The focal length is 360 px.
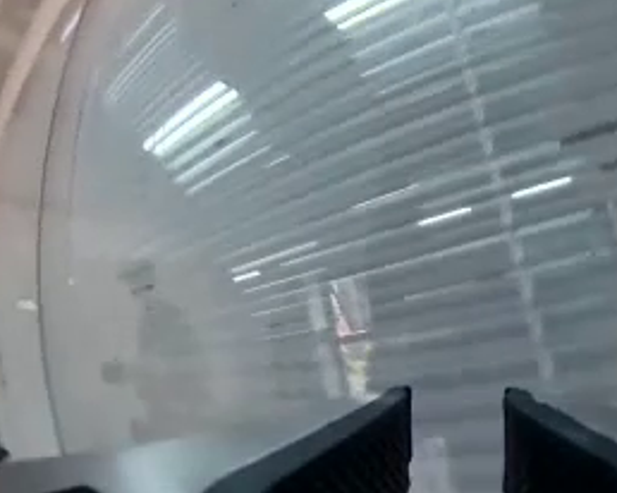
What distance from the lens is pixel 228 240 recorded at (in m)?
0.340

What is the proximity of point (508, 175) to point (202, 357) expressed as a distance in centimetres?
31.0

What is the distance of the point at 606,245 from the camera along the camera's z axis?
0.453ft

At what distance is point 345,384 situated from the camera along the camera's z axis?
9.56 inches

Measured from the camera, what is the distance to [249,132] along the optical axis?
1.106ft

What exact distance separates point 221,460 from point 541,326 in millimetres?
306

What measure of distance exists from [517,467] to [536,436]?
0.019 meters

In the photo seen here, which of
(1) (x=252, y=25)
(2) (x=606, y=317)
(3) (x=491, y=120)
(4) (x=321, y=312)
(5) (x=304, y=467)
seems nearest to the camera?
(5) (x=304, y=467)

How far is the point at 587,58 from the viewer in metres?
0.146

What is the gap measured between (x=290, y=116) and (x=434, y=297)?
0.193 metres

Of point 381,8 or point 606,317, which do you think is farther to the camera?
point 381,8

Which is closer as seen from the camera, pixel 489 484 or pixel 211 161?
pixel 489 484

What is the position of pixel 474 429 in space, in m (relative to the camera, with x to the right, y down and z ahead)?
(0.085, 0.106, 0.180)

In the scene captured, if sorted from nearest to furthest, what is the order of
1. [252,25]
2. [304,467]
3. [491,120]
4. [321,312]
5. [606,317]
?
[304,467] → [606,317] → [491,120] → [321,312] → [252,25]

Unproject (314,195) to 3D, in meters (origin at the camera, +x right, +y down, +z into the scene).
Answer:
(0.004, -0.038, 0.275)

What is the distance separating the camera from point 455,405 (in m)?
0.189

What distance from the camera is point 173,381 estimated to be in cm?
39.3

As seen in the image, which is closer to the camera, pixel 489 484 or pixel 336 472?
pixel 336 472

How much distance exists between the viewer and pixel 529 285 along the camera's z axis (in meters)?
0.165

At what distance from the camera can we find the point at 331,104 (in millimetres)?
275

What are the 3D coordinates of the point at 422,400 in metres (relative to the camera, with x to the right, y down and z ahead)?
(0.062, 0.094, 0.204)

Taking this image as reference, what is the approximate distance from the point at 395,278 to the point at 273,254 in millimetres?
111

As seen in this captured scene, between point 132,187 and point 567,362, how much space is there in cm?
51.3
